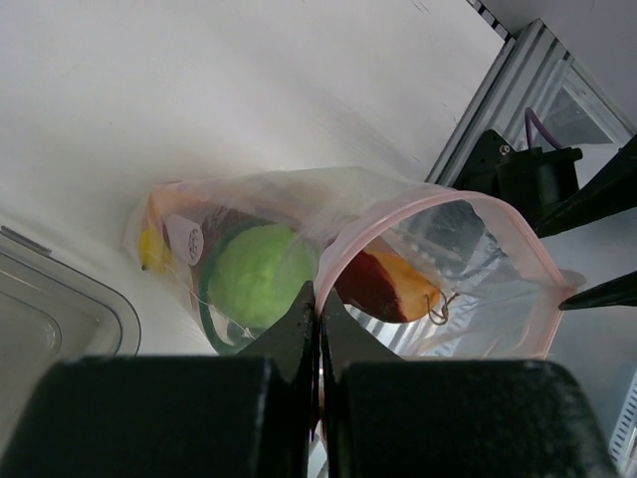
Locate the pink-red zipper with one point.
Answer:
(343, 254)

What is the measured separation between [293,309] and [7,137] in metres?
0.38

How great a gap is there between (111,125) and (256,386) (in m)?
0.41

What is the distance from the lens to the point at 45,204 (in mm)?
355

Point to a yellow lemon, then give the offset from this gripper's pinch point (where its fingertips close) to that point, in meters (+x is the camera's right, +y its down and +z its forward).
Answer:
(150, 249), offset (-0.163, -0.011, 0.224)

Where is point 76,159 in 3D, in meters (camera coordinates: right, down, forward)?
(-0.233, -0.078, 0.365)

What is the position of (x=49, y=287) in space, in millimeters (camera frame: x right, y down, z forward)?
(-250, 41, 353)

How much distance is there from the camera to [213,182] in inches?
15.65

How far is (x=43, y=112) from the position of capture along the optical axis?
35.7 centimetres

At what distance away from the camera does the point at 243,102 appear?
424mm

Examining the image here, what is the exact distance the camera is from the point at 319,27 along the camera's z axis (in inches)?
18.12

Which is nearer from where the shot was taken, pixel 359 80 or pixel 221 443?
pixel 221 443

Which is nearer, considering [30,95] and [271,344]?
[271,344]

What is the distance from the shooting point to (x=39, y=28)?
0.36 meters

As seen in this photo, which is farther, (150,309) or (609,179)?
(150,309)

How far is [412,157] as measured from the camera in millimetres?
500

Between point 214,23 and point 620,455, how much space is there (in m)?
0.85

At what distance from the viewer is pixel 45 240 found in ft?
1.16

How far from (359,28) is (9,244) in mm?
443
